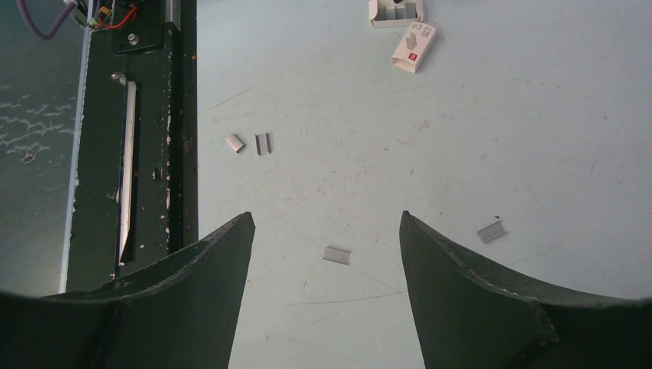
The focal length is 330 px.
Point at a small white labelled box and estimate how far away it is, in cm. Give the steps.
Position in the image: (413, 48)
Edge pixels: (401, 68), (425, 24)
Size in the image = √((425 - 401)² + (68 - 24)²) = 50 px
Actual size ≈ 5.8 cm
Depth = focal length · actual size / size in the image = 330 · 5.8 / 50 = 38.3 cm
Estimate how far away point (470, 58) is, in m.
0.385
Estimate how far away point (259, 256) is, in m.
0.354
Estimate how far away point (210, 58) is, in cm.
42.8
